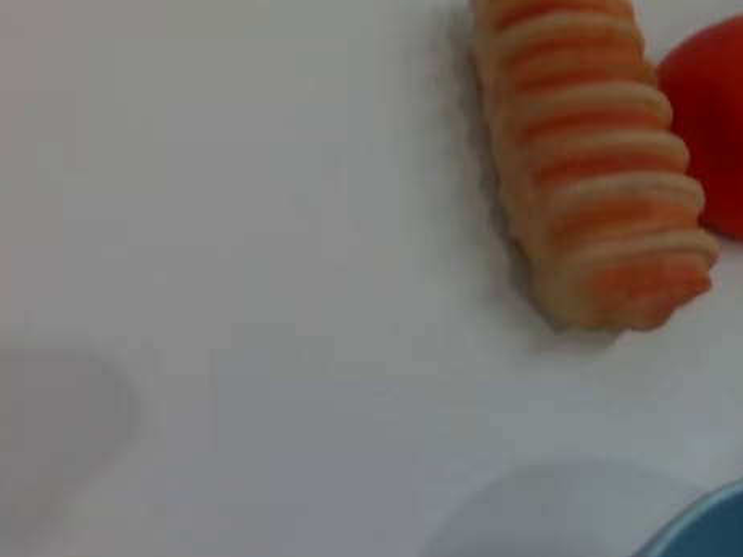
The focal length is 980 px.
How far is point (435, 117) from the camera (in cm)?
34.0
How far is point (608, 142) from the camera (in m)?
0.307
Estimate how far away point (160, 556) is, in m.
0.244
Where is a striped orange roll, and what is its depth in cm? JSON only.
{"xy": [601, 201], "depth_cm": 29.9}
